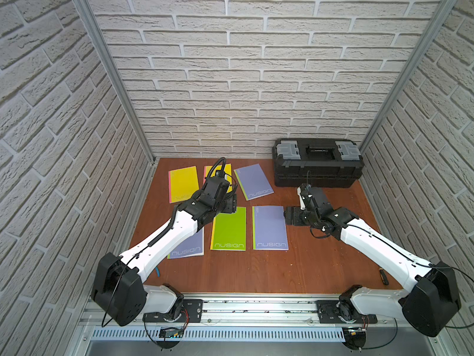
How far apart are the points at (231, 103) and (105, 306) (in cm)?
87.4
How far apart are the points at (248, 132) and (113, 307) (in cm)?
92.2
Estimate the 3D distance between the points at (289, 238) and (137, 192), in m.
0.807
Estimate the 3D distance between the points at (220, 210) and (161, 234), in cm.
22.5
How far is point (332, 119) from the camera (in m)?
1.076
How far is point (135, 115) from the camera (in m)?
1.041
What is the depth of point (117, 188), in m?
0.943
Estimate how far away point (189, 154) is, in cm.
124.9
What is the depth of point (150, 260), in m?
0.443
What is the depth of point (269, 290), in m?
0.806
